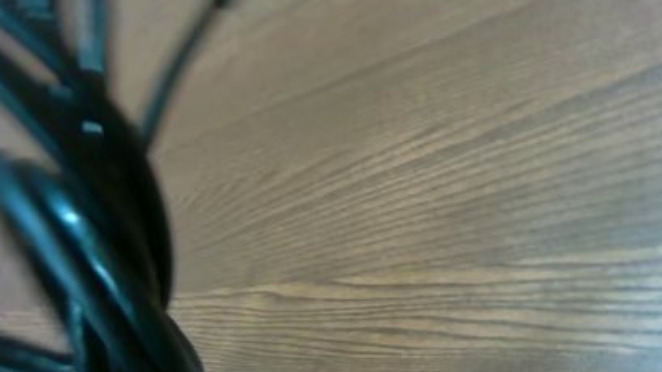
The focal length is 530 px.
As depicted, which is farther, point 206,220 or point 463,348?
point 206,220

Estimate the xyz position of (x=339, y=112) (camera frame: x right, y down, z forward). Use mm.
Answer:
(9, -67, 491)

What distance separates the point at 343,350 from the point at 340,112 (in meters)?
0.225

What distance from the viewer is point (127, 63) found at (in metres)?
0.859

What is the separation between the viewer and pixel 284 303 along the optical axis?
413mm

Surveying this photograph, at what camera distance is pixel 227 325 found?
0.446 metres

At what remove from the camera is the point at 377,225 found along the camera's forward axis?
38.5 cm

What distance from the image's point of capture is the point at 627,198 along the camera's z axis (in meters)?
0.268

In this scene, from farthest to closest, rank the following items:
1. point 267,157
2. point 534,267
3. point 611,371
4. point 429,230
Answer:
point 267,157 → point 429,230 → point 534,267 → point 611,371

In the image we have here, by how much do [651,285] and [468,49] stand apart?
0.240 metres

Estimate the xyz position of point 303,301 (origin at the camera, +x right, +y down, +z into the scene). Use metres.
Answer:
(-0.020, 0.088, 0.398)

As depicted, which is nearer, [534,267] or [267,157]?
[534,267]

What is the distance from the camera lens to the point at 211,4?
70.9 centimetres

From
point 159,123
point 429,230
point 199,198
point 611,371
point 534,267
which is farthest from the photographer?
point 159,123

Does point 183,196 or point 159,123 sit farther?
point 159,123

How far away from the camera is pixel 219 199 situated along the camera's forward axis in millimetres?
556

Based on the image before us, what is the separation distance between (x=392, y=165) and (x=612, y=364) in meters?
0.220

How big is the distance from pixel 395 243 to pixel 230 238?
0.199 m

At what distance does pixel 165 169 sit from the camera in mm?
681

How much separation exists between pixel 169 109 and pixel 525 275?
606 millimetres

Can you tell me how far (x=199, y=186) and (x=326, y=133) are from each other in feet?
0.599

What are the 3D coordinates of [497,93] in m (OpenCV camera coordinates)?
(0.120, -0.067, 0.371)

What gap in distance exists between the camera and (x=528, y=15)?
1.274ft
